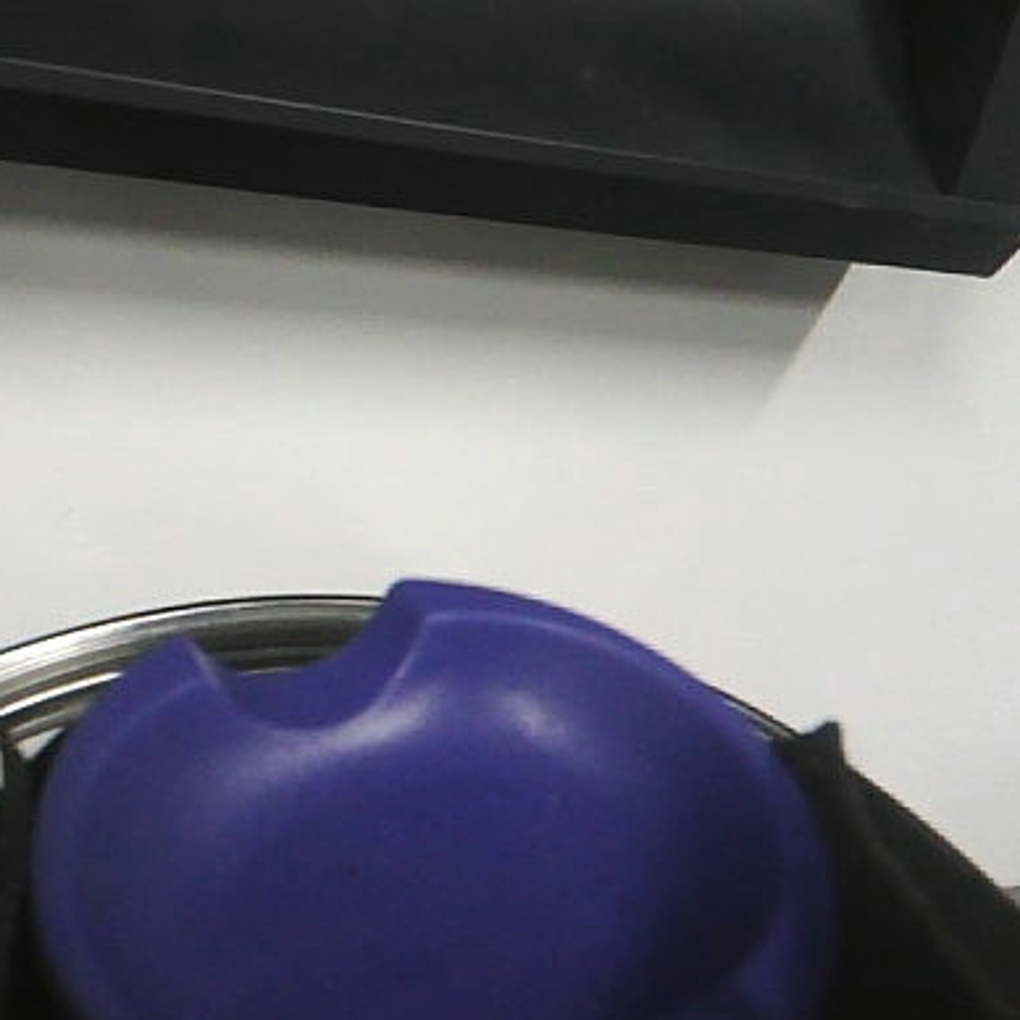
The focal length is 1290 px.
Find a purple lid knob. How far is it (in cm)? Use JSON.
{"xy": [474, 874], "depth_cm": 10.0}
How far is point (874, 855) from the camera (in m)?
0.092
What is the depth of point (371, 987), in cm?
9.4
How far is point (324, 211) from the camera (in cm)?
40.0
